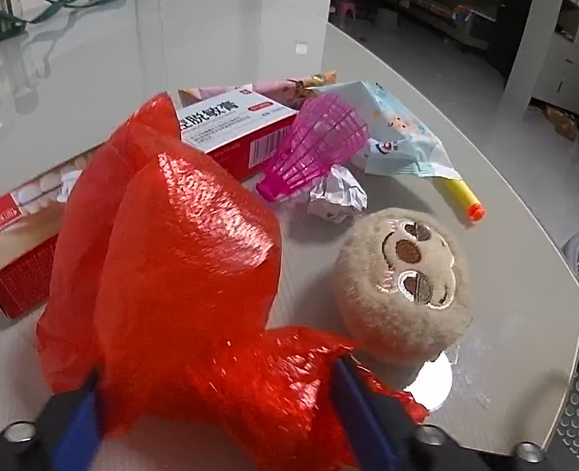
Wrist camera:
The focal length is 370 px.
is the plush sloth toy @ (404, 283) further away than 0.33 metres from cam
no

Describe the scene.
A light grey tabletop holds a cluster of small items, including a crumpled red plastic bag, red and white boxes, a pink whisk-shaped object and a round beige plush toy with a face. A pale blue packet and a small yellow item with an orange-red end lie near the table's edge. Dark gripper parts show blurrily along the bottom, and a floor is visible beyond the table.

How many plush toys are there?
Just one

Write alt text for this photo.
A crumpled red plastic bag and a round beige plush toy sit among boxes and small items on a light grey table.

